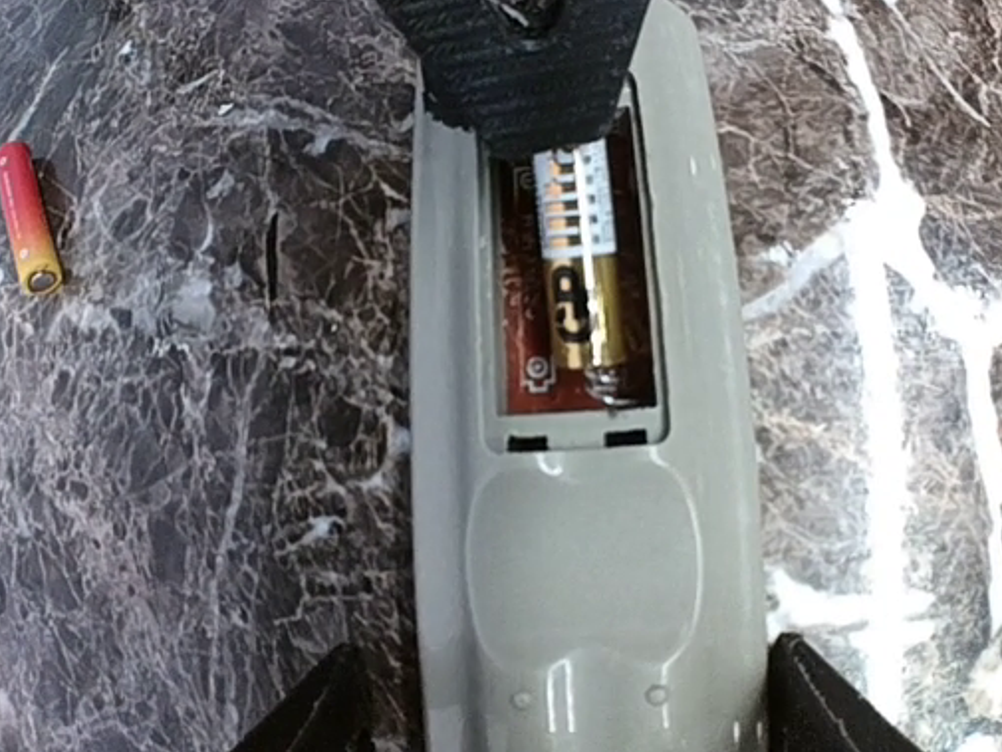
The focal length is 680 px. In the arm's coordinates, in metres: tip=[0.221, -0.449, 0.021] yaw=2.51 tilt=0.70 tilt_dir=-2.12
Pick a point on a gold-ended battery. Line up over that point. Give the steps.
Gold-ended battery: pixel (572, 179)
Going straight down, the gripper lands at: (569, 677)
Error right in the image ≈ 0.004 m
Error up in the image ≈ 0.070 m
Image right, in the arm's axes = (cos(yaw), sin(yaw)) = (cos(2.51), sin(2.51)) = (-0.807, 0.590)
Image up, in the arm's axes = (-sin(yaw), cos(yaw)) = (-0.590, -0.807)
Move = error right * image right + error up * image up = 0.004 * (-0.807, 0.590) + 0.070 * (-0.590, -0.807) = (-0.045, -0.054) m
Target = tip + move = (0.221, -0.449) + (-0.045, -0.054) = (0.176, -0.503) m
Distance to move = sqrt((-0.045)^2 + (-0.054)^2) = 0.070 m
Lined up to begin with (within 0.02 m)? 0.070 >= 0.02, so no
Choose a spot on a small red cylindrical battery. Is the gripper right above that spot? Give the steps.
Small red cylindrical battery: pixel (34, 249)
Going straight down, the gripper lands at: (569, 677)
Error right in the image ≈ -0.114 m
Error up in the image ≈ 0.075 m
Image right, in the arm's axes = (cos(yaw), sin(yaw)) = (cos(2.51), sin(2.51)) = (-0.807, 0.590)
Image up, in the arm's axes = (-sin(yaw), cos(yaw)) = (-0.590, -0.807)
Move = error right * image right + error up * image up = -0.114 * (-0.807, 0.590) + 0.075 * (-0.590, -0.807) = (0.048, -0.128) m
Target = tip + move = (0.221, -0.449) + (0.048, -0.128) = (0.269, -0.577) m
Distance to move = sqrt(0.048^2 + (-0.128)^2) = 0.137 m
Lined up (within 0.02 m)? 0.137 >= 0.02, so no
